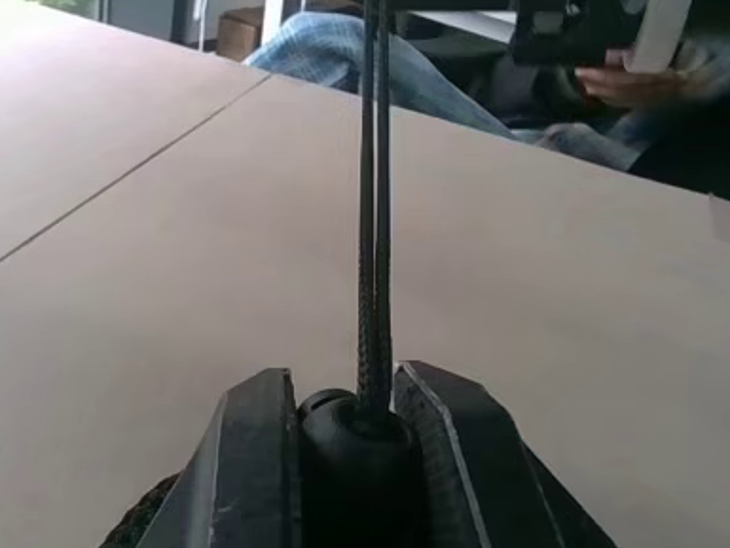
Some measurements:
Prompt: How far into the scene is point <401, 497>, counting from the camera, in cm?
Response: The distance between the lens and point <401, 497> is 7.4 cm.

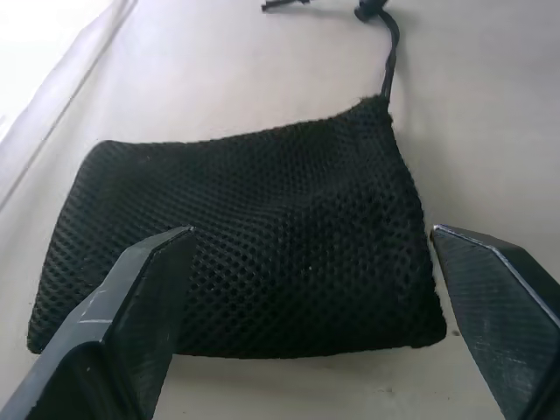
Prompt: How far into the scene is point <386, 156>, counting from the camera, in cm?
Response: The distance between the lens and point <386, 156> is 12.6 cm.

